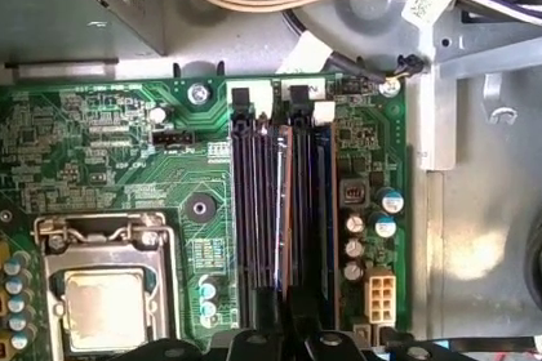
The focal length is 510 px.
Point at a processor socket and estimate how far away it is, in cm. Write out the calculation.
Position in the image: (110, 270)
Edges: (46, 298), (177, 280)
Span in the image = sqrt((177 - 46)**2 + (298 - 280)**2) = 132 px
True span ~ 5.1 cm
Depth = focal length * true span / span in the image = 510 * 5.1 / 132 = 19.7 cm
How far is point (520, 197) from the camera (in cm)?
21.7
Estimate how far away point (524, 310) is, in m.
0.22
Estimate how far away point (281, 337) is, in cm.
12.8
